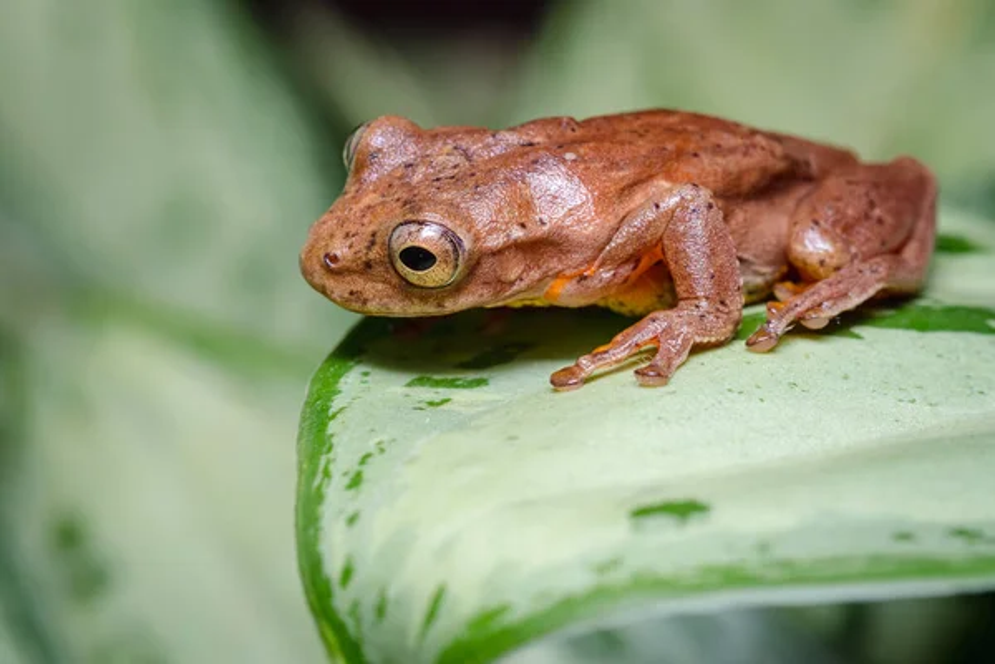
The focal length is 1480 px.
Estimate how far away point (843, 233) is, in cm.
8.2
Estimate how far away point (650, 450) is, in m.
0.060
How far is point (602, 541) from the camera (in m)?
0.054
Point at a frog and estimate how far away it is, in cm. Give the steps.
Position in the image: (624, 229)
Endpoints: (315, 224), (932, 234)
Apparent size = sqrt((932 - 315)^2 + (234 - 224)^2) = 617 px
Actual size: about 3.2 cm
Distance = focal length * actual size / apparent size = 1480 * 3.2 / 617 = 7.7 cm
